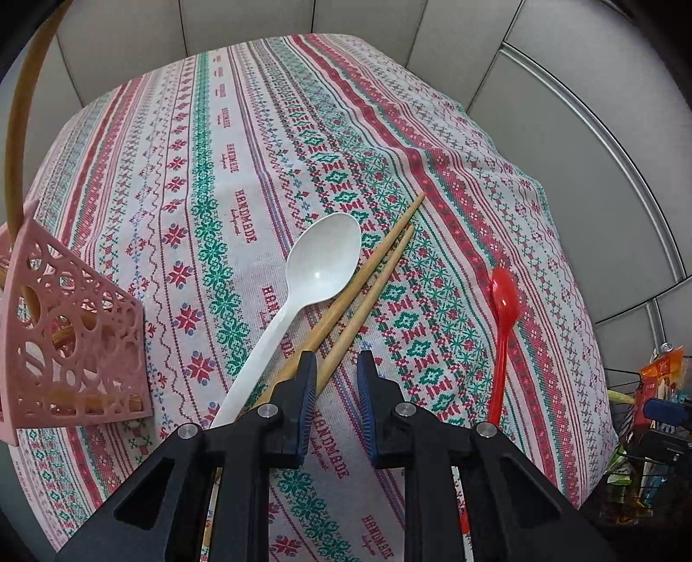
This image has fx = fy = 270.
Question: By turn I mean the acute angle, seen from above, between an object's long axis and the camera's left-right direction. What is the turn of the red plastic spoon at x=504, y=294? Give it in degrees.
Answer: 81

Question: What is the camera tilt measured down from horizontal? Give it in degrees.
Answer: 67

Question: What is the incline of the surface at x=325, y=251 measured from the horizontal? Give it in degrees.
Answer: 14

